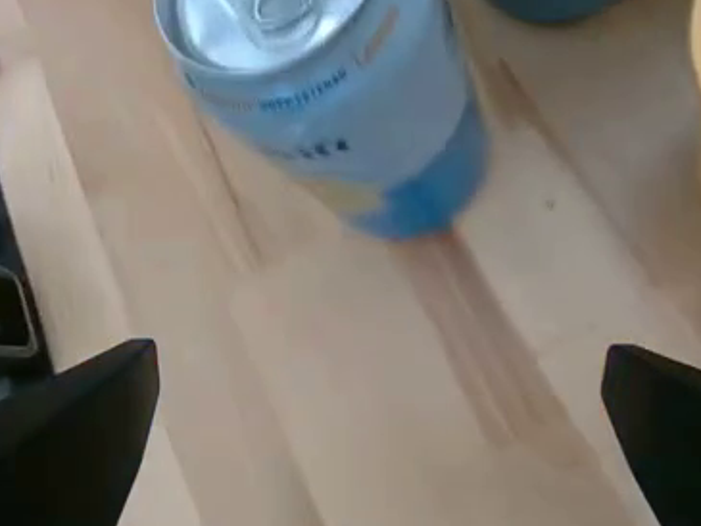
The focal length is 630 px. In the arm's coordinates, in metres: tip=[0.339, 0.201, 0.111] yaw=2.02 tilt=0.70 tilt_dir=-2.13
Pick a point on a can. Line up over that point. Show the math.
Can: pixel (323, 60)
Where the gripper would land: (494, 374)
Offset right in the image: about -0.011 m
Offset up in the image: about 0.060 m
Image right, in the arm's axes = (cos(yaw), sin(yaw)) = (cos(2.02), sin(2.02)) = (-0.434, 0.901)
Image up, in the arm's axes = (-sin(yaw), cos(yaw)) = (-0.901, -0.434)
Move = offset right * image right + offset up * image up = -0.011 * (-0.434, 0.901) + 0.060 * (-0.901, -0.434) = (-0.049, -0.036) m
New position = tip + move = (0.339, 0.201) + (-0.049, -0.036) = (0.290, 0.165) m
Length of the move = sqrt((-0.049)^2 + (-0.036)^2) = 0.061 m
Lined up before the move (within 0.02 m)? 0.061 >= 0.02, so no
